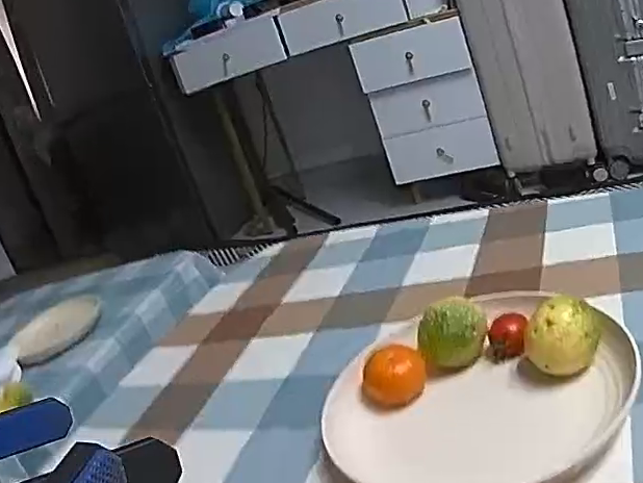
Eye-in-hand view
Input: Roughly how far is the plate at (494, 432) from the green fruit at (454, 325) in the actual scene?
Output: Looks like 83 millimetres.
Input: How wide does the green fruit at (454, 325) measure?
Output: I'd say 46 millimetres.
